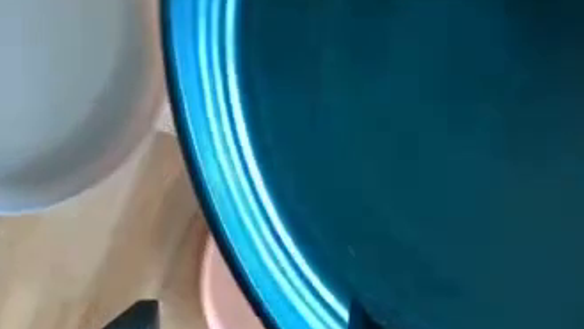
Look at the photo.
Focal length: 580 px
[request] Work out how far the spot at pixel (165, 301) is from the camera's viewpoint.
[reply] 37 cm
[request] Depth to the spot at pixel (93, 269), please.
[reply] 34 cm
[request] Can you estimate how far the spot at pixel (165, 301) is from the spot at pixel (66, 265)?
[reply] 7 cm
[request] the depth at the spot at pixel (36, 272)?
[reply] 32 cm
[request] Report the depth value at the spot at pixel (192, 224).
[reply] 37 cm
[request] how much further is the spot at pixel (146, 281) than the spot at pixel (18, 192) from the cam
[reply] 6 cm
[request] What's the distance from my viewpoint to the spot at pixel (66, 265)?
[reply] 33 cm
